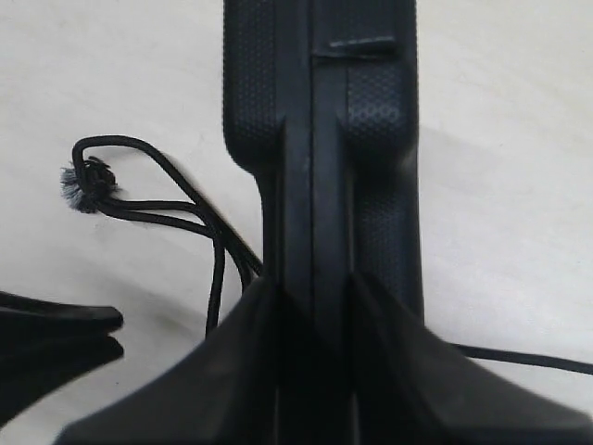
**Question:** What's the depth of pixel (54, 64) in this frame? Round it. Reply in plain English.
**Answer:** Its depth is about 37 cm.

**Question:** Tell me the distance from the camera to pixel (566, 218). Round it. Reply in plain English.
**Answer:** Close to 31 cm.

**Question:** Which of pixel (562, 179) and pixel (80, 116) is at the front, depth-wise? Reply in plain English.
**Answer:** Pixel (562, 179) is closest.

**Question:** How far from the camera would you say pixel (146, 86) is? Round it. Reply in plain English.
**Answer:** Its depth is about 36 cm.

**Question:** Quick one: depth of pixel (29, 170)? Round it. Reply in plain English.
**Answer:** Around 36 cm.

**Question:** Estimate the distance between the camera and pixel (199, 282). Round it. Reply in plain English.
**Answer:** It's roughly 34 cm from the lens.

